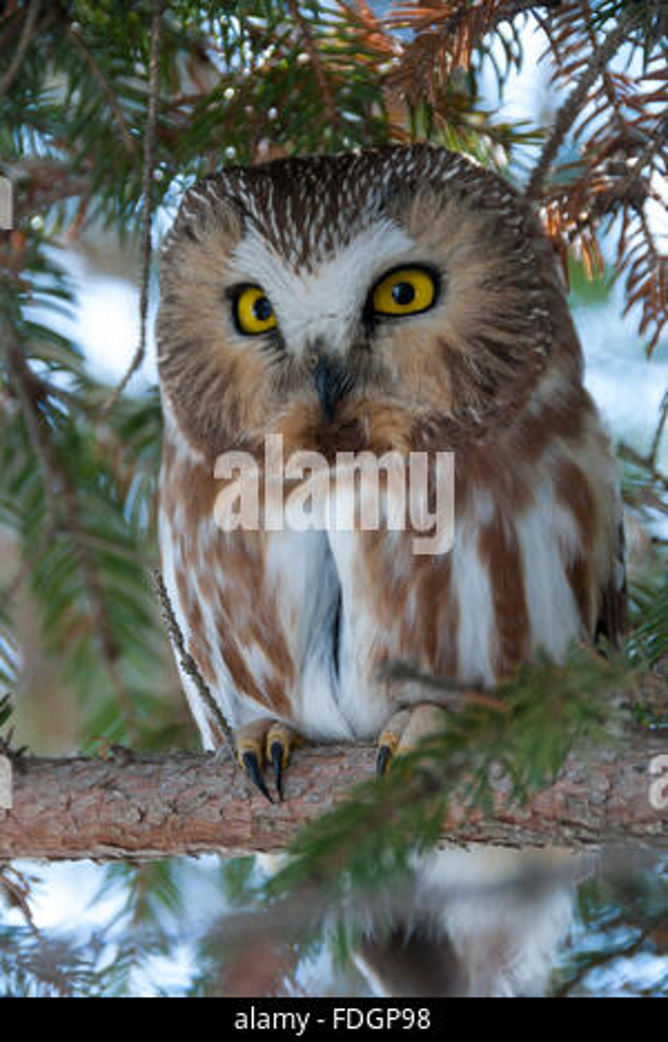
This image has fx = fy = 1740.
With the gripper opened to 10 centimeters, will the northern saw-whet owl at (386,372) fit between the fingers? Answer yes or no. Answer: yes
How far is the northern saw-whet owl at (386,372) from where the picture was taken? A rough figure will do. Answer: 33 centimeters
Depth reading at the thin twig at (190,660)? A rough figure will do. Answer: 28 centimeters
